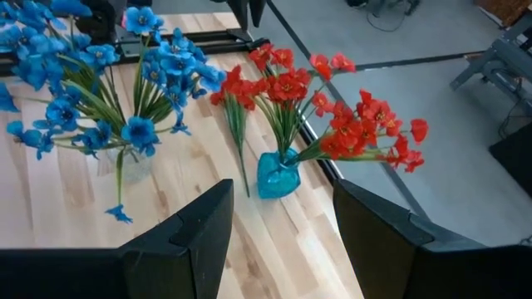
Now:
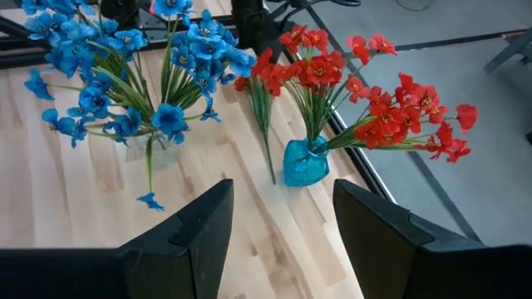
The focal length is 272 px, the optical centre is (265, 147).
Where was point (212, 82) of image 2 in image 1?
[182, 97]
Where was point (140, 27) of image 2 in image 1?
[114, 42]
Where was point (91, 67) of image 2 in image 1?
[60, 80]
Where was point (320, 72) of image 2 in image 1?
[287, 88]
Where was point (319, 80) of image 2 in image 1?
[286, 95]
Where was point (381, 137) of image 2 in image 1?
[343, 149]
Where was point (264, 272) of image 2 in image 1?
[237, 285]
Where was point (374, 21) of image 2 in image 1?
[348, 39]
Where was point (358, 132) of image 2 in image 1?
[323, 144]
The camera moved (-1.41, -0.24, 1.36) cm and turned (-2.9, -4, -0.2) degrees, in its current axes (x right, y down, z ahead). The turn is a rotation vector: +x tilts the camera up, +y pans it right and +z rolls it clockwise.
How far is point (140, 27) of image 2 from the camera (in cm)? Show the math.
Same point in image 1: (114, 42)
Lens distortion: small
Without the rotation = (114, 42) rotated by (2.9, 4, 0.2) degrees = (136, 29)
Disparity in x = 136 - 140 = -4 px, too small to triangulate
Estimated depth ~ 60.1 cm
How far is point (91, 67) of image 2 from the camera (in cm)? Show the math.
Same point in image 1: (60, 80)
Lens distortion: small
Without the rotation = (60, 80) rotated by (2.9, 4, 0.2) degrees = (86, 68)
Disparity in x = 86 - 91 = -5 px, too small to triangulate
Estimated depth ~ 28.8 cm
